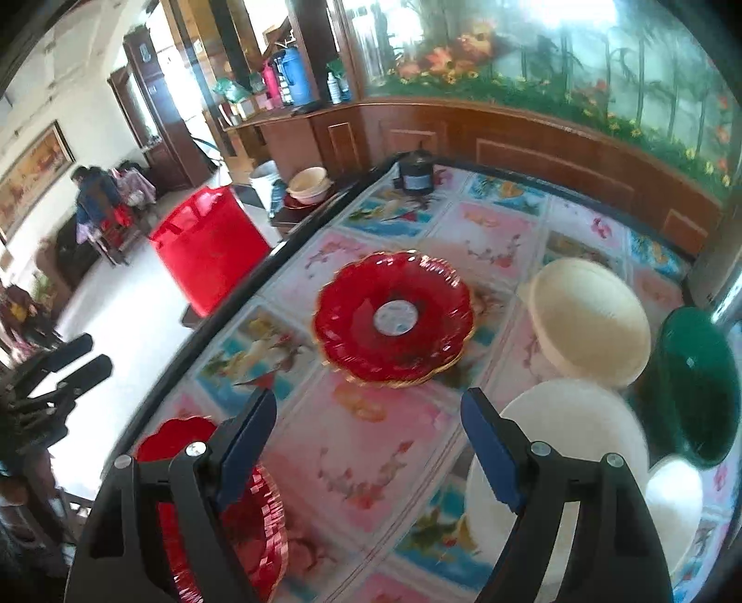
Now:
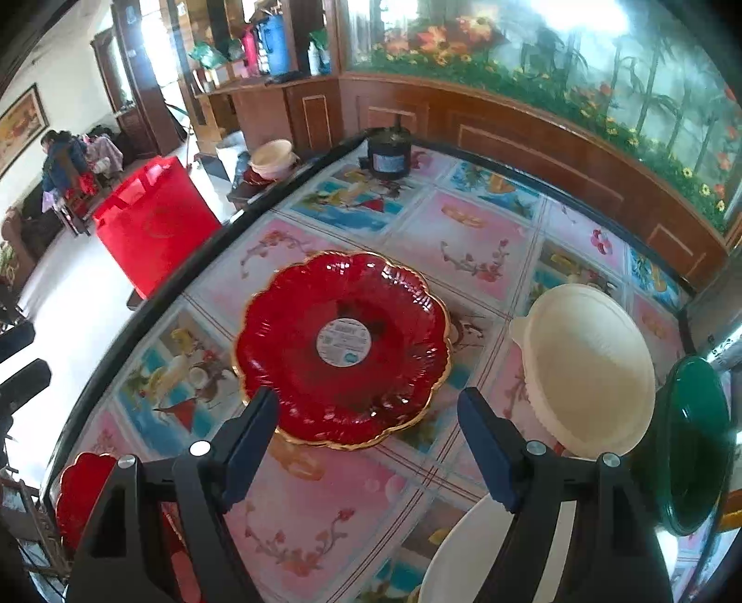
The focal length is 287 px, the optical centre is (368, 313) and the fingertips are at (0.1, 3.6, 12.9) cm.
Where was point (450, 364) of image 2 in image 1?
[476, 323]
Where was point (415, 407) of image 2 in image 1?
[452, 356]
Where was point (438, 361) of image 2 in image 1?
[467, 323]
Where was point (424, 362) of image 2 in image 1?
[457, 326]
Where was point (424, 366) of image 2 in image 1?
[457, 328]
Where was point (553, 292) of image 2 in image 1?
[551, 266]
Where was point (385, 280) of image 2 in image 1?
[423, 269]
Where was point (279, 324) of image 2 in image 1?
[345, 307]
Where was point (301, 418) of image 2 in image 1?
[369, 369]
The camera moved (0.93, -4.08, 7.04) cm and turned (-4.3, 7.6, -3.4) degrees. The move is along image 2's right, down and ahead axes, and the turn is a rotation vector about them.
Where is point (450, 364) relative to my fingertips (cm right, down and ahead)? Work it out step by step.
In image 1: (476, 323)
Lens distortion: small
Corrected for the turn = (476, 323) rotated by (4.3, -7.6, 3.4) degrees = (434, 306)
Disparity in y = 306 − 364 = -58 px
Pixels from centre = 306 − 313 = -7 px
Depth = (focal length × move down − pixels from centre × move ahead) ÷ disparity = (287 × (-4.08) − (-7) × 7.04) ÷ (-58) = (-1170.96 − (-49.28)) ÷ (-58) = -1121.68 ÷ (-58) = 19.3 cm
Right of the camera ≈ 5.8 cm
Down from the camera ≈ 3.5 cm
Offset = (right, down, depth) − fingertips = (5.8, 3.5, 19.3) − (0.1, 3.6, 12.9) = (5.7, -0.1, 6.4) cm
Would the fingertips close on that exact spot? no
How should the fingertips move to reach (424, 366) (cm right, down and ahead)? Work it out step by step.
In image 1: (457, 328)
Lens distortion: small
Corrected for the turn = (457, 328) rotated by (4.3, -7.6, 3.4) degrees = (416, 310)
Disparity in y = 310 − 366 = -56 px
Pixels from centre = 310 − 313 = -3 px
Depth = (focal length × move down − pixels from centre × move ahead) ÷ disparity = (287 × (-4.08) − (-3) × 7.04) ÷ (-56) = (-1170.96 − (-21.12)) ÷ (-56) = -1149.84 ÷ (-56) = 20.5 cm
Right of the camera = (x − centre x) × depth ÷ focal length = (424 − 368) × 20.5 ÷ 287 = 4.0 cm
Down from the camera = (y − centre y) × depth ÷ focal length = (366 − 313) × 20.5 ÷ 287 = 3.8 cm
Offset = (right, down, depth) − fingertips = (4.0, 3.8, 20.5) − (0.1, 3.6, 12.9) = (3.9, 0.2, 7.6) cm
Would the fingertips close on that exact spot? no
